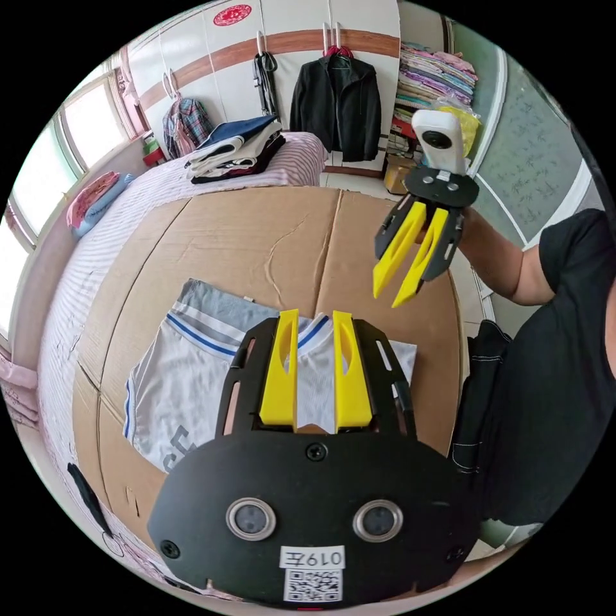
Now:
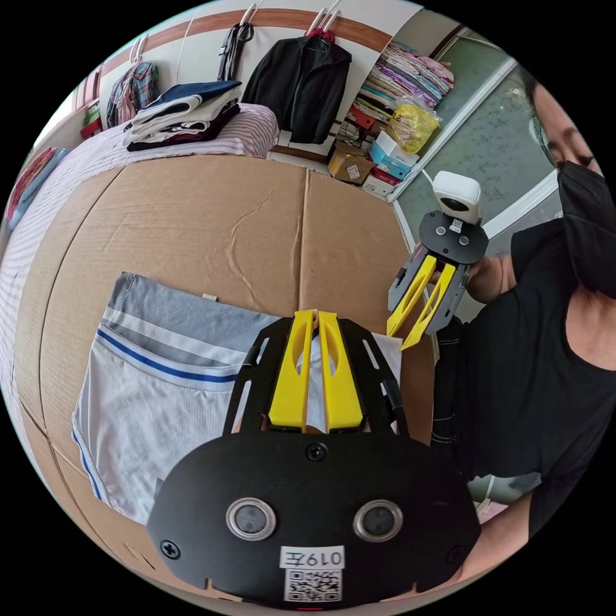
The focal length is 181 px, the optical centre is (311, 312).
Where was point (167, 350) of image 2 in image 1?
[212, 332]
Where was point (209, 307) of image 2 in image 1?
[245, 305]
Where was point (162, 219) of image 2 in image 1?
[220, 242]
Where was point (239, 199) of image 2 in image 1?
[279, 224]
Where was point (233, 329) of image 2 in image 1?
[259, 321]
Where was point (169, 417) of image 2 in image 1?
[202, 378]
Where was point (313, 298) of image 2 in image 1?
[330, 302]
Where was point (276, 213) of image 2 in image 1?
[308, 233]
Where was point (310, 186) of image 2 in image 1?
[341, 206]
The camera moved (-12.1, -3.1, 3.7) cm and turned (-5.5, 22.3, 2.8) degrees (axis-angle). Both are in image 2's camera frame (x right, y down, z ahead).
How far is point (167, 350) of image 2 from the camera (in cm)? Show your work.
Match in image 1: (212, 332)
Lens distortion: too large to triangulate
Estimated depth ~ 22.6 cm
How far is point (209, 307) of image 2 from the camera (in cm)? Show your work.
Match in image 1: (245, 305)
Lens distortion: too large to triangulate
Estimated depth ~ 26.8 cm
